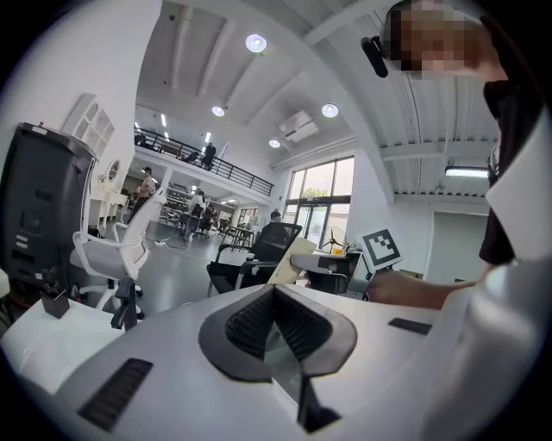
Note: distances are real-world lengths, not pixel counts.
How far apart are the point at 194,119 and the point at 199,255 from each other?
18.843 feet

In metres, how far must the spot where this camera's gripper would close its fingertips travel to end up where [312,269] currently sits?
0.124

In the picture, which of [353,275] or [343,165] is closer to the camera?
[353,275]

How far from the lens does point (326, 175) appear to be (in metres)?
4.883

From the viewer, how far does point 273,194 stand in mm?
6784

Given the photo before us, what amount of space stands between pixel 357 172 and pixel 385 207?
4.826 ft

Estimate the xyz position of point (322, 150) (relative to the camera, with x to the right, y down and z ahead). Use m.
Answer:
(1.899, -2.815, 4.627)

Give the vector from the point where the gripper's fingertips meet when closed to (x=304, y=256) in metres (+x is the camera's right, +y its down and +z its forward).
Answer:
(0.048, 0.012, 0.122)

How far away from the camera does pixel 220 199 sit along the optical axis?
653.7 centimetres

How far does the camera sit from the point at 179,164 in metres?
4.152

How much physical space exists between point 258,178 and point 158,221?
4.968 m

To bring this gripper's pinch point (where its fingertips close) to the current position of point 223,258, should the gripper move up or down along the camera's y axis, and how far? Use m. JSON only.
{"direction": "down", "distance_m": 0.810}

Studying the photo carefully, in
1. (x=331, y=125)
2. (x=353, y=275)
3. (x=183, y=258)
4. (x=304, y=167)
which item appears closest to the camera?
(x=353, y=275)

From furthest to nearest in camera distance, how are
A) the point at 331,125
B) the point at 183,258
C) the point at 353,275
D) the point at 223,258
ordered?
the point at 331,125 > the point at 223,258 > the point at 183,258 > the point at 353,275

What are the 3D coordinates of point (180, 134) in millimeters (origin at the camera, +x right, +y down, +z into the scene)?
(-4115, -3804, 4366)

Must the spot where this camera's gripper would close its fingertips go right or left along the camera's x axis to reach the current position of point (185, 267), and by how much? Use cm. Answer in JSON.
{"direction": "left", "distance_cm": 137.0}

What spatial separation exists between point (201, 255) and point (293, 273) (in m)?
2.846

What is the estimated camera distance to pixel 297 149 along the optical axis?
18.635 ft

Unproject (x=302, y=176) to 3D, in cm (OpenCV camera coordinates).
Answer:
(132.7, -213.1, 591.0)

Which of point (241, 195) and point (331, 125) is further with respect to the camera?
point (241, 195)

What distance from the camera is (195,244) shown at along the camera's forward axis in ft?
10.539

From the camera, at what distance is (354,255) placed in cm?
19.4

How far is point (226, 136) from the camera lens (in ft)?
17.437

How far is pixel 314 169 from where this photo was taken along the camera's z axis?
5.446 m

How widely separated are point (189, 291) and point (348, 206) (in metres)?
4.559

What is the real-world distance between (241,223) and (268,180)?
9.116 ft
